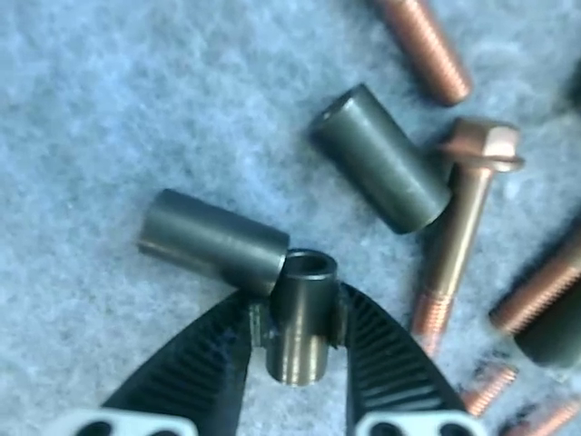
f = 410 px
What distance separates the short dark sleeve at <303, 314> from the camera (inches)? Estimated at 4.0 in.
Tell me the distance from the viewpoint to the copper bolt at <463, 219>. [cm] The depth is 9.7 cm.
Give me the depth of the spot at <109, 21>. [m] I'd estimate 0.081 m.
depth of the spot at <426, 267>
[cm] It's about 10.7 cm away.
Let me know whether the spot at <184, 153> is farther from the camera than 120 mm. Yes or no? no
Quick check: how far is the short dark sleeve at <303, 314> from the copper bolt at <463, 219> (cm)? Somewhere around 4.5 cm.
